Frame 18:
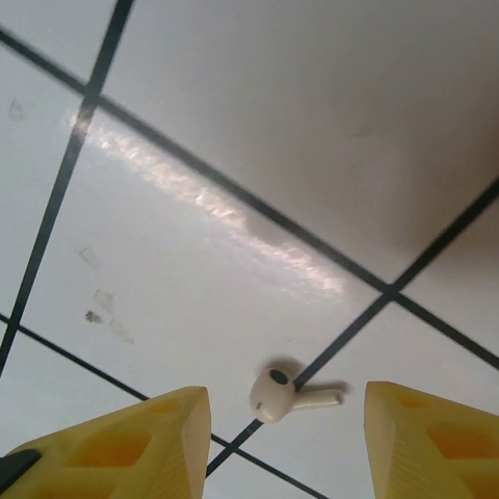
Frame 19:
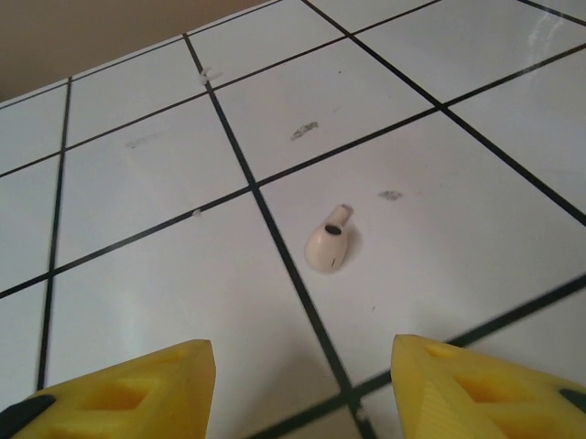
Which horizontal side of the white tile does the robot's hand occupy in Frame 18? Right
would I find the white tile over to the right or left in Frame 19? Right
